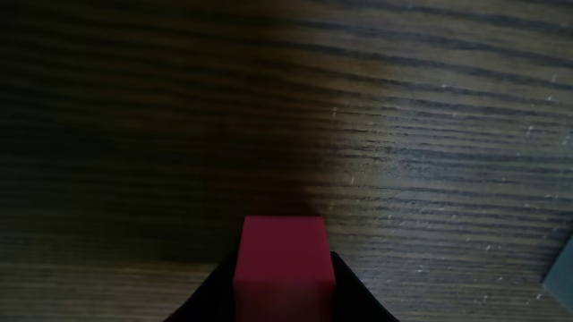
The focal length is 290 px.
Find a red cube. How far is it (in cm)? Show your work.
Pixel: (283, 282)
Edges: (235, 269), (332, 269)
Span in pixels = 332 − 235 = 97 px
Physical span ≈ 2.5 cm
Depth = focal length × physical span / span in pixels = 290 × 2.5 / 97 = 7.5 cm
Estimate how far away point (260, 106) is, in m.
0.082
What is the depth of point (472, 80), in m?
0.081
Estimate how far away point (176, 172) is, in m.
0.089
